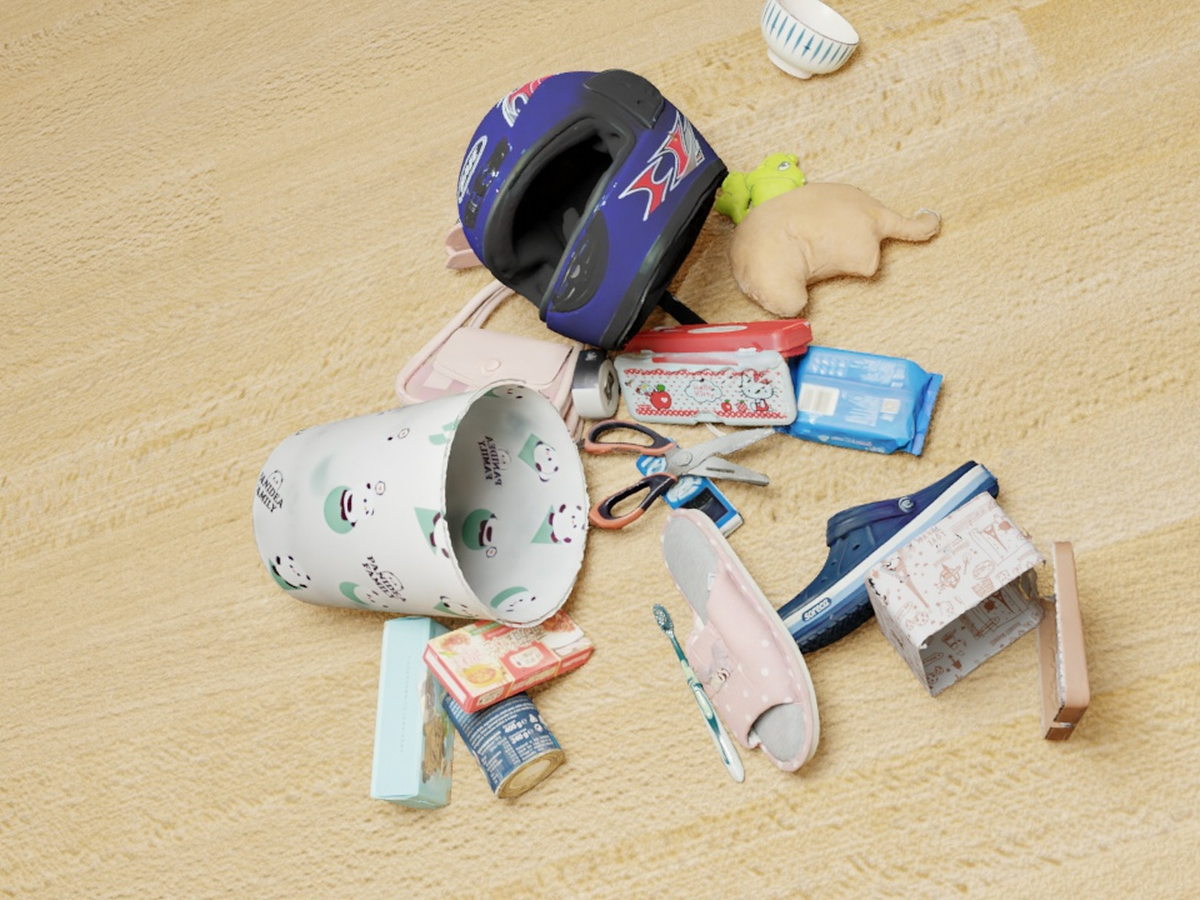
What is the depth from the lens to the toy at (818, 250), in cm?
121.8
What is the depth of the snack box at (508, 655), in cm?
108.9
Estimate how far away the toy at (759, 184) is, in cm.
128.5
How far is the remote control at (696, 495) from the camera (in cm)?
116.5
